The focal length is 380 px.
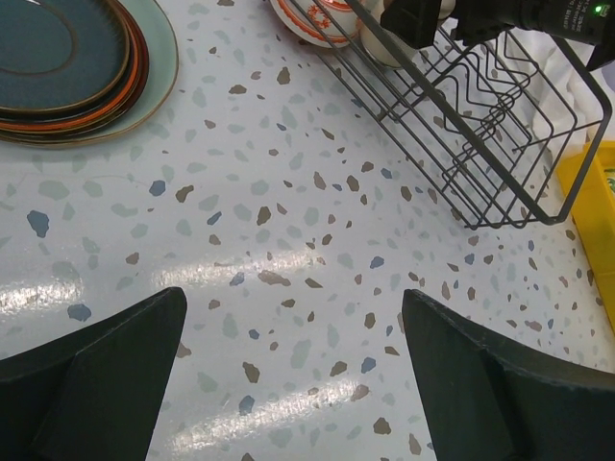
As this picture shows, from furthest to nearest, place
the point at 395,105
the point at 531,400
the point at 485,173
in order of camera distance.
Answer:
the point at 485,173 → the point at 395,105 → the point at 531,400

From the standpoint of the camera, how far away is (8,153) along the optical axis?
0.916ft

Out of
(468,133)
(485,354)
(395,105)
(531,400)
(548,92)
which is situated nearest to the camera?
(531,400)

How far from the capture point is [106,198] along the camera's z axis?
0.300 metres

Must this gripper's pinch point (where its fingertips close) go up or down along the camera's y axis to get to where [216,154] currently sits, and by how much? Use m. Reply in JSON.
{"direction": "up", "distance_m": 0.099}

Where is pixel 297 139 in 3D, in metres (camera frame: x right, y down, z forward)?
(-0.017, -0.098, 0.391)

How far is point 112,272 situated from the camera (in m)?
0.288

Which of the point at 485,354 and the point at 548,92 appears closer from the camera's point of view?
the point at 485,354

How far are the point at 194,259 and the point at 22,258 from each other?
12.0 cm

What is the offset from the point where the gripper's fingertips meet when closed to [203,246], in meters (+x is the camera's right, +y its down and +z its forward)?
(-0.087, -0.013, 0.174)

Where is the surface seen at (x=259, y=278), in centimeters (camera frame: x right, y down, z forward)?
(-4.8, 4.0, 33.6)

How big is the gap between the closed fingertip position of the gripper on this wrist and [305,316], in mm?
202

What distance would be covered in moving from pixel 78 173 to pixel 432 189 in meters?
0.369

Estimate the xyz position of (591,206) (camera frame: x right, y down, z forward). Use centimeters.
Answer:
(39.8, -4.0, 53.1)

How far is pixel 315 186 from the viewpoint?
1.265ft

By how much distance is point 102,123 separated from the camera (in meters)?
0.282

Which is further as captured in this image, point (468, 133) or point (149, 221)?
point (468, 133)

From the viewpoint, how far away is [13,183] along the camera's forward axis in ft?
0.905

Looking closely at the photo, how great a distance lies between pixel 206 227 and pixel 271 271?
70mm

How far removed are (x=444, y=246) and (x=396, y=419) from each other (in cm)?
19.7

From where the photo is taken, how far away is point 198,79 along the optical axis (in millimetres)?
362

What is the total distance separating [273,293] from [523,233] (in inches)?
14.39

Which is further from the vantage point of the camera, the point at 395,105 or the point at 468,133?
the point at 395,105

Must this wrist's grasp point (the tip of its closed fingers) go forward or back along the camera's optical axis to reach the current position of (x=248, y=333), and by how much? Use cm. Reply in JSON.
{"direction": "forward", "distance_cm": 17.1}

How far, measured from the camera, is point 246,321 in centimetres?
32.1

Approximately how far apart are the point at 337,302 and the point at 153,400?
0.255 metres

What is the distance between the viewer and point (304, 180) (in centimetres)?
38.2
